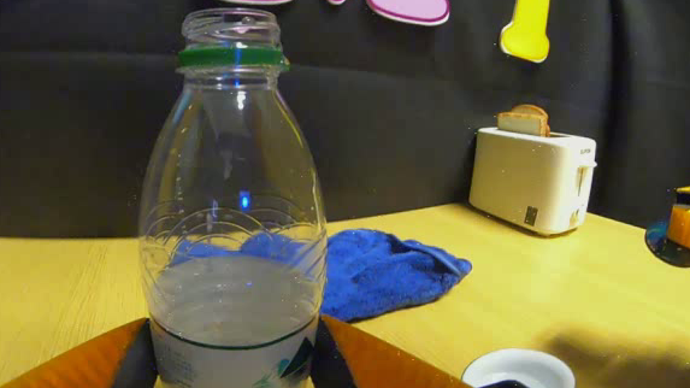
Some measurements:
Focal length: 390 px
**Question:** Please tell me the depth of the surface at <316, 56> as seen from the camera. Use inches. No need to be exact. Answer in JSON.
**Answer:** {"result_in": 17}

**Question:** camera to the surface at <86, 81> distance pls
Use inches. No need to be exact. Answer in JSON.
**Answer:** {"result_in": 12}

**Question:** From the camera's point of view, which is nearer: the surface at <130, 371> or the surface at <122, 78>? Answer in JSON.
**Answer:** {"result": "surface at <130, 371>"}

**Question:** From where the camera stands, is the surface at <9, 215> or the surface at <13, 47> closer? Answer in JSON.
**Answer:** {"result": "surface at <13, 47>"}

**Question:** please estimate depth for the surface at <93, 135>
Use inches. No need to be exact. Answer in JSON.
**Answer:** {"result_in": 13}

